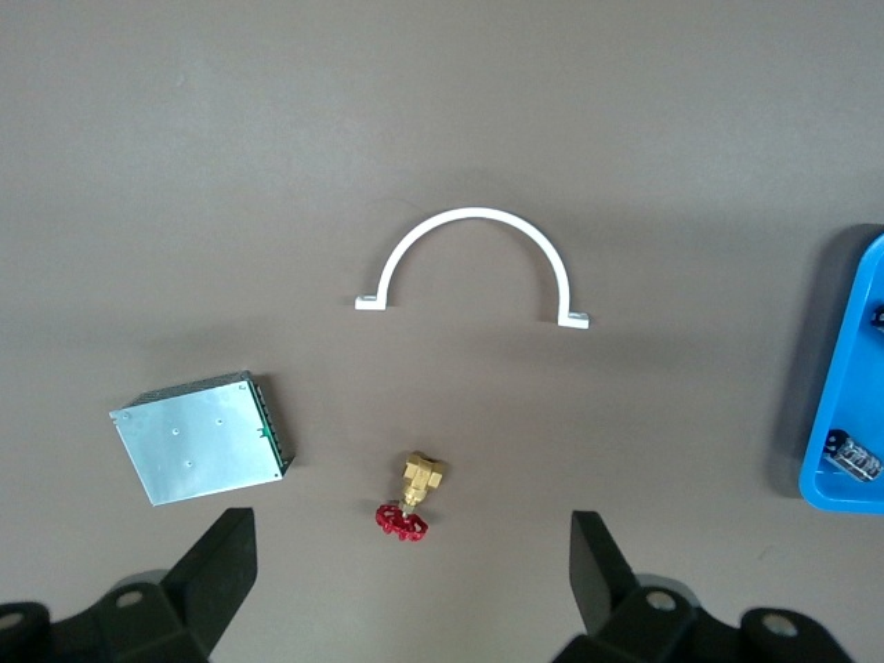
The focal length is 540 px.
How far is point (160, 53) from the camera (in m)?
0.419
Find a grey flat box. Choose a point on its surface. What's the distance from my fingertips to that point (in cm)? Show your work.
Where the fingertips would meet: pixel (412, 539), depth ≈ 16.4 cm
Grey flat box: pixel (205, 435), depth ≈ 47.2 cm
Ahead = object depth − fingertip depth = 47.2 − 16.4 = 30.8 cm
Right of the fingertips ≈ -20.3 cm
Down from the fingertips ≈ 2.5 cm
Straight-line distance = √(ahead² + right² + down²) = √(30.8² + (-20.3)² + 2.5²) = 37.0 cm
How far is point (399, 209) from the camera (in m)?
0.452
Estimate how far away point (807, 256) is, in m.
0.458
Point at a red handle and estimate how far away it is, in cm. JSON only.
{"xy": [401, 524], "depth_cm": 49.9}
